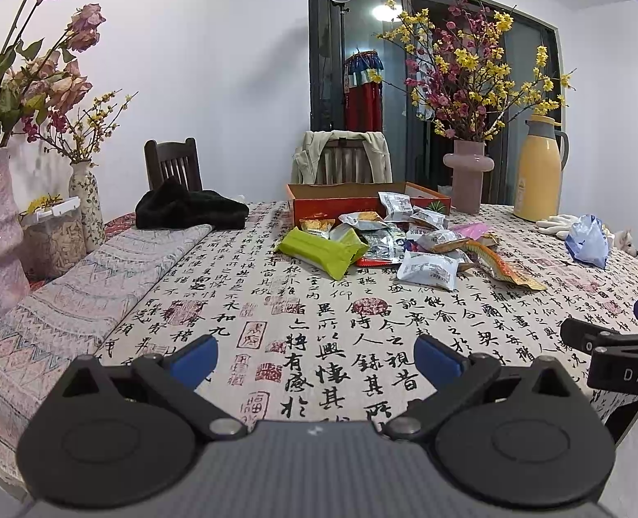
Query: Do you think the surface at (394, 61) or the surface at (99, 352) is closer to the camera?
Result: surface at (99, 352)
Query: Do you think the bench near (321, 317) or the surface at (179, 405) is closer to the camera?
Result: surface at (179, 405)
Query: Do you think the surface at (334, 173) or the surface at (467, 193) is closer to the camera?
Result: surface at (467, 193)
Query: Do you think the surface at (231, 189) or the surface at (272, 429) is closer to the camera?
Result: surface at (272, 429)
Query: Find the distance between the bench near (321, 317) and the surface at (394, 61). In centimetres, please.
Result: 239.0
